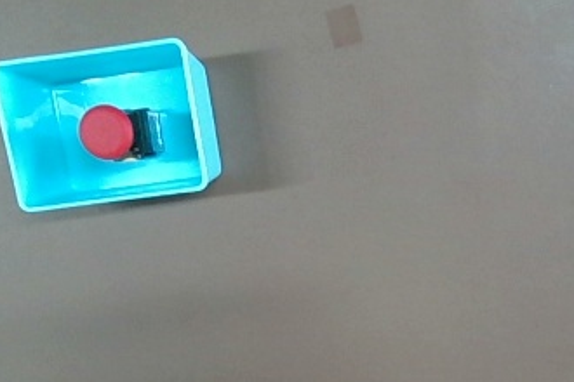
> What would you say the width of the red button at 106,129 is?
38 mm
